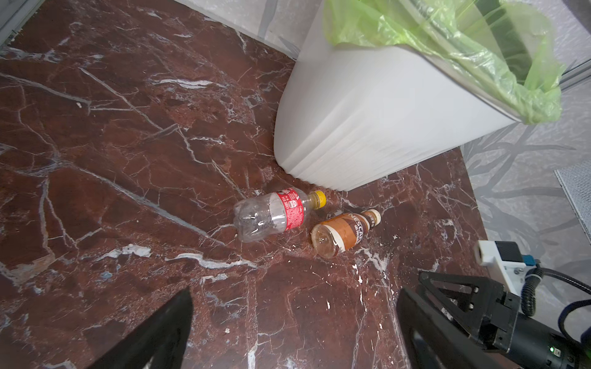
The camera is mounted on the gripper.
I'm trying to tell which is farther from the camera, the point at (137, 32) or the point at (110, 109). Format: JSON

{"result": "point at (137, 32)"}

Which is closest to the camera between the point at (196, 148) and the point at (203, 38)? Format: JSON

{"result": "point at (196, 148)"}

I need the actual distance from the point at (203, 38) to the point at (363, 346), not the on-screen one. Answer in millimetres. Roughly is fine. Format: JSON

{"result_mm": 628}

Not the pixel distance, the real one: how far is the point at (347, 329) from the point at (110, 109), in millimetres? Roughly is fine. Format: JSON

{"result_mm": 501}

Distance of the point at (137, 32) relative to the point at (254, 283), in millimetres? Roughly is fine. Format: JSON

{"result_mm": 459}

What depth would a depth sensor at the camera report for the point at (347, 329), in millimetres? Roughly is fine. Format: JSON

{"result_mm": 353}

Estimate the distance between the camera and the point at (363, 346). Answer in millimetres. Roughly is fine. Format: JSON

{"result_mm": 354}

